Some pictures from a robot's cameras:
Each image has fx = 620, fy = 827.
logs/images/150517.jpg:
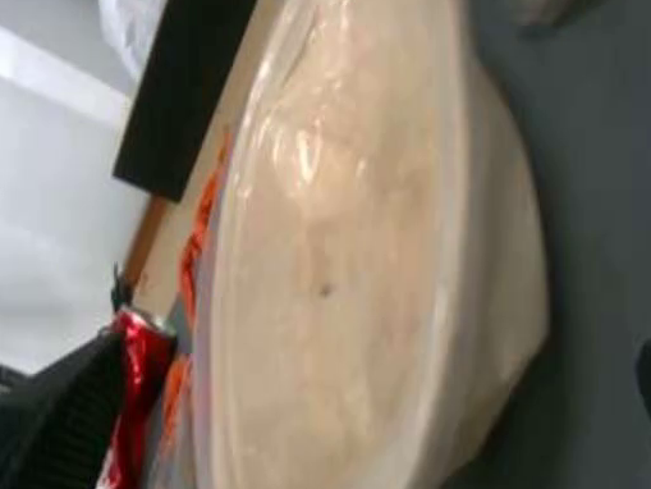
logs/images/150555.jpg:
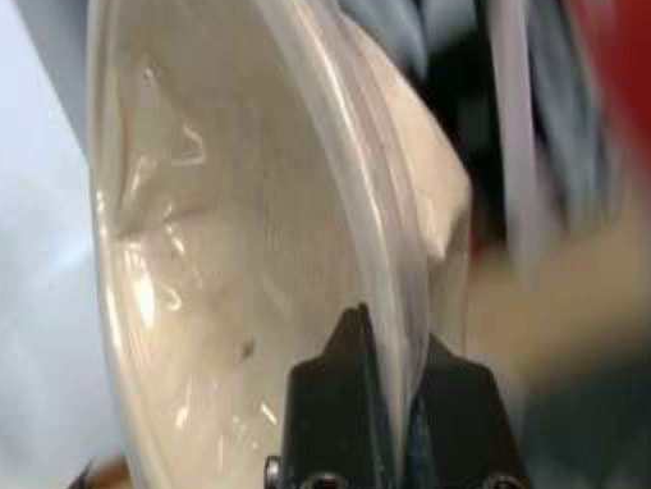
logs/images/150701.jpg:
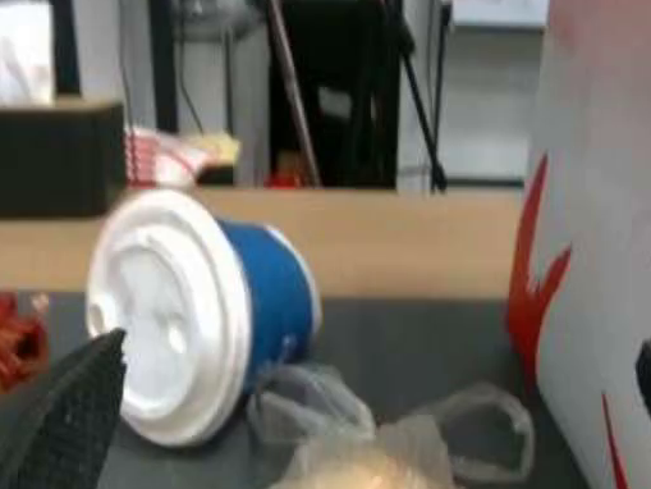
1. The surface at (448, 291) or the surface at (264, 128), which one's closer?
surface at (448, 291)
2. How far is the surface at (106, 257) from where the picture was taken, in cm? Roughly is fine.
29
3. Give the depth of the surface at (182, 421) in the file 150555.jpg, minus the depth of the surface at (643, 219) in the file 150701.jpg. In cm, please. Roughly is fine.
3
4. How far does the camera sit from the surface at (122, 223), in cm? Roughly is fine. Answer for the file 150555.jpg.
23
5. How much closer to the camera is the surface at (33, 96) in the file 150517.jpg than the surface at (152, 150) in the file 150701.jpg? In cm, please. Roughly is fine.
42
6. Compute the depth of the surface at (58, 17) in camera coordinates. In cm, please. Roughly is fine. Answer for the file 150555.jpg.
82
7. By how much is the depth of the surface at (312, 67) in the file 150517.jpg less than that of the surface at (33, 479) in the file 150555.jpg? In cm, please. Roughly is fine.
64
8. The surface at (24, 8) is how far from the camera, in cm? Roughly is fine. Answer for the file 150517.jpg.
77
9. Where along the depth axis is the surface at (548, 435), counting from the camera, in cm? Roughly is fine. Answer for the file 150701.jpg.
30
